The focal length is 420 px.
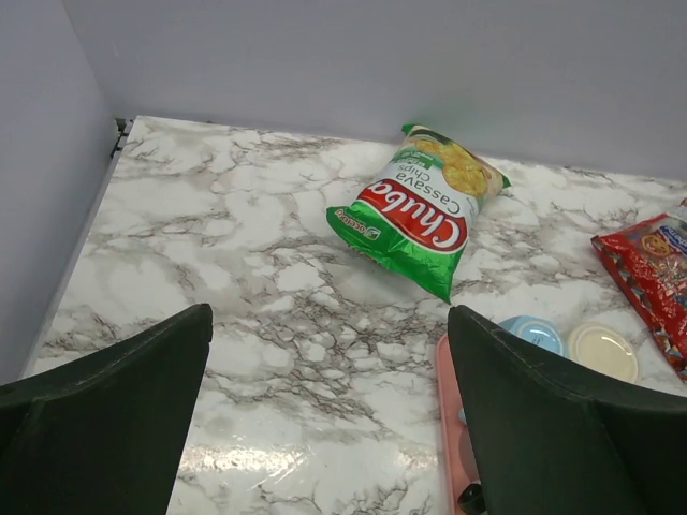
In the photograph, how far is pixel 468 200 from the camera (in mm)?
506

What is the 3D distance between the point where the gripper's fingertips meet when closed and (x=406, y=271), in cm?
34.0

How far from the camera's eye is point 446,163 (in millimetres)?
533

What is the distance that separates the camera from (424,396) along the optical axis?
471mm

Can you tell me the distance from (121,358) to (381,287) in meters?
0.45

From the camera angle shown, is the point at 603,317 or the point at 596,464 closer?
the point at 596,464

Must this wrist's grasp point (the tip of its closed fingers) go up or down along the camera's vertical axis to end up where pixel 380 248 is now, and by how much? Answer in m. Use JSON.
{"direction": "up", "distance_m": 0.035}

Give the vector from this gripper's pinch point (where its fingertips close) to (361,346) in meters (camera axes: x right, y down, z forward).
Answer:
(0.024, 0.079, 0.342)

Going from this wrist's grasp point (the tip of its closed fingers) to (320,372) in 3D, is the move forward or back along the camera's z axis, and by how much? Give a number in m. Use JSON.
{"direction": "forward", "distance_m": 0.320}

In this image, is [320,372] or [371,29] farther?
[371,29]

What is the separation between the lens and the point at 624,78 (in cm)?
56.3

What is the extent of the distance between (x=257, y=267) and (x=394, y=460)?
0.27 metres

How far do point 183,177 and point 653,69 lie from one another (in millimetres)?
647

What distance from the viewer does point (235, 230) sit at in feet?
1.80

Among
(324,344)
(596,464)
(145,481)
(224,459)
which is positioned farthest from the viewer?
(324,344)

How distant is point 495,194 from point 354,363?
311 millimetres

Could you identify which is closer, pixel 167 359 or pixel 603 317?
pixel 167 359

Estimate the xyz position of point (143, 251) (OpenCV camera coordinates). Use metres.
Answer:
(-0.250, -0.014, 0.515)

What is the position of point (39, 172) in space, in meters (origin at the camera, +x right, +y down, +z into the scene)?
(-0.351, -0.103, 0.475)

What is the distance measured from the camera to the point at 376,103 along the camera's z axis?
0.61 m

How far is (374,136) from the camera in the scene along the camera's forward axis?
66.2 cm

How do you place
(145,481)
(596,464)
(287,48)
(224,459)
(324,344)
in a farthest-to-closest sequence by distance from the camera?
1. (287,48)
2. (324,344)
3. (224,459)
4. (145,481)
5. (596,464)

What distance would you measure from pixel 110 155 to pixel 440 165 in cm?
47.8

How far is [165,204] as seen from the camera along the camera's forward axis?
1.815 ft

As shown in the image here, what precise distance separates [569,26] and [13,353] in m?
0.73

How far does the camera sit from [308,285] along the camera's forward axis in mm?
521

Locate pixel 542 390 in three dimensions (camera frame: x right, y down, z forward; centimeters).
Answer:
(3.7, 2.4, 7.9)
